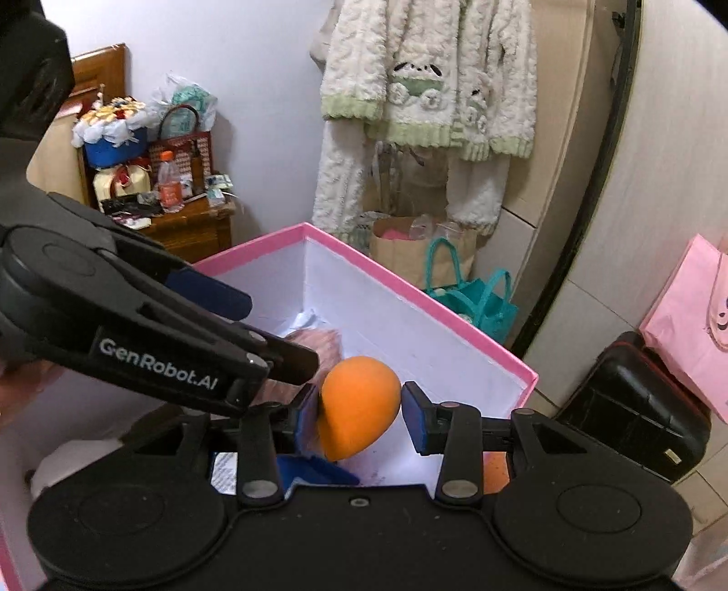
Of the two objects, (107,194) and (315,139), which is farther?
(315,139)

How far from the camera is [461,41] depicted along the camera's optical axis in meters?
0.55

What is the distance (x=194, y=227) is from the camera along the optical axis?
0.83 meters

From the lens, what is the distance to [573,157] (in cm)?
74.1

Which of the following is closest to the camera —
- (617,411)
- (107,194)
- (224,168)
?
(617,411)

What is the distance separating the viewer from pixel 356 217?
834mm

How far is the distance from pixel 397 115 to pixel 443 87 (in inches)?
4.83

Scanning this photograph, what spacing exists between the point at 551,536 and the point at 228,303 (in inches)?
7.43

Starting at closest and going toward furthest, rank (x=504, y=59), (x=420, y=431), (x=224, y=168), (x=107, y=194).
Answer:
(x=420, y=431) < (x=504, y=59) < (x=107, y=194) < (x=224, y=168)

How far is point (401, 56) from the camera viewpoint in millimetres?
540

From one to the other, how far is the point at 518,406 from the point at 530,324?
0.85 m

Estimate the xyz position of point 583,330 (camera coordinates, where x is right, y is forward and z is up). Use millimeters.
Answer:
(602, 764, -38)

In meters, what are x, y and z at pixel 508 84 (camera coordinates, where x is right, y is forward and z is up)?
(0.370, 0.631, 0.570)

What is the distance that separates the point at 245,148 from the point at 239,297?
1.15 metres

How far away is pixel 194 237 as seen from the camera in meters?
0.85

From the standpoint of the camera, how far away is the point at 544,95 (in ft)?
2.22

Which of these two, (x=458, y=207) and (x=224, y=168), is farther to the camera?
(x=224, y=168)

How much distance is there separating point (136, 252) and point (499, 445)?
17.3 cm

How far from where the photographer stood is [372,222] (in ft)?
3.50

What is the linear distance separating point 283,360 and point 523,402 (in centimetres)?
12.1

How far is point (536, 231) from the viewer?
2.951 feet

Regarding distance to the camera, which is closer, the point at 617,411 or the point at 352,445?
the point at 352,445

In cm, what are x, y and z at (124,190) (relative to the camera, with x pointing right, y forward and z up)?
(-67.3, 76.1, 36.2)
